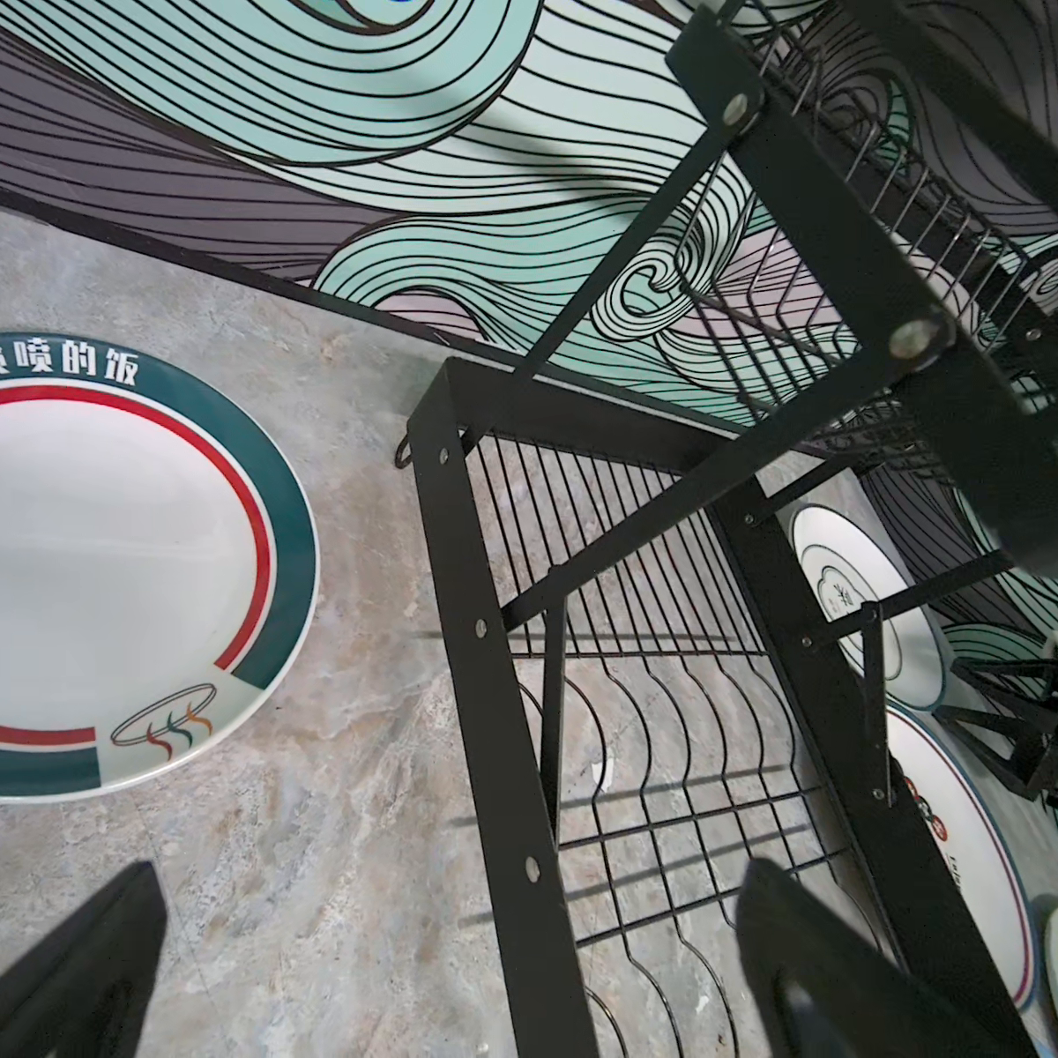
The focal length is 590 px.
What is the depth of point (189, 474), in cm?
29.2
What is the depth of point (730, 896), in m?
0.333
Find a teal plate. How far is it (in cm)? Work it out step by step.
Location: (18, 585)
Edge pixels: (16, 332), (16, 801)
Apparent span = 801 − 332 = 469 px
True span ≈ 18.9 cm
Depth = focal length × true span ÷ apparent span = 590 × 18.9 ÷ 469 = 23.8 cm
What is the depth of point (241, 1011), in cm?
21.2
